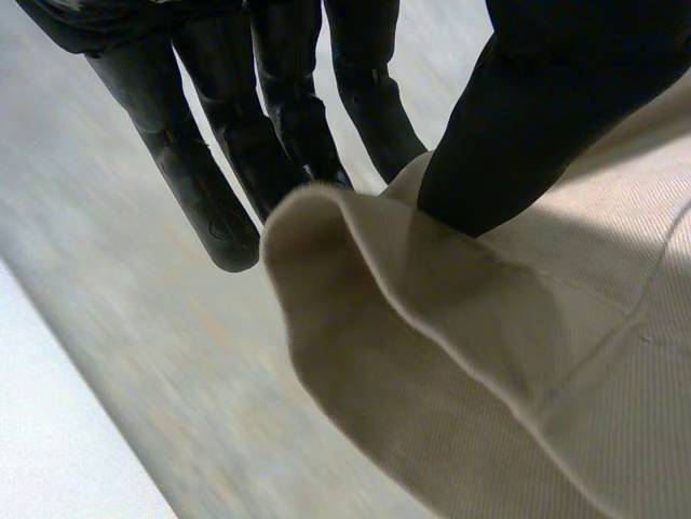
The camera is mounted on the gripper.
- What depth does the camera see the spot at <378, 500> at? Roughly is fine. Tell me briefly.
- In this image, the depth of the spot at <378, 500> is roughly 69 centimeters.
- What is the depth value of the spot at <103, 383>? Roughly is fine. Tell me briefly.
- The distance between the lens and the spot at <103, 383> is 72 centimeters.
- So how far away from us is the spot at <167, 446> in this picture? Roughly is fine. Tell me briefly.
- Along the camera's viewing axis, the spot at <167, 446> is 70 centimeters out.
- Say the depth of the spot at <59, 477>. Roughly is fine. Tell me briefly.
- The spot at <59, 477> sits 65 centimeters from the camera.
